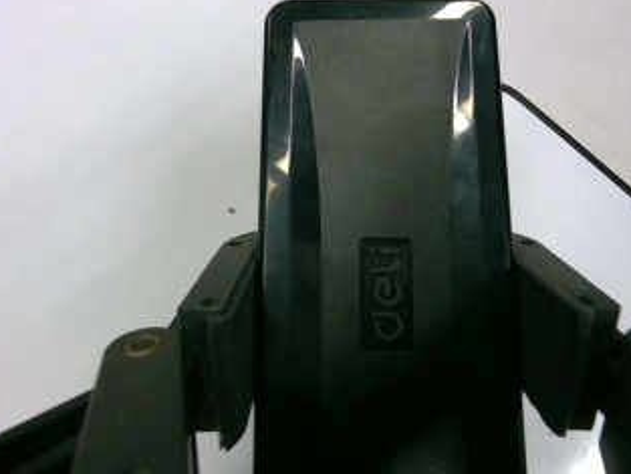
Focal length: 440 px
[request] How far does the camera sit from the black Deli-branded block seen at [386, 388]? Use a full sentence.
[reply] The distance from the camera to the black Deli-branded block seen at [386, 388] comes out to 7.5 centimeters.
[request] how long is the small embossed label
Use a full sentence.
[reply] From one end to the other, the small embossed label is roughly 1.9 centimeters.
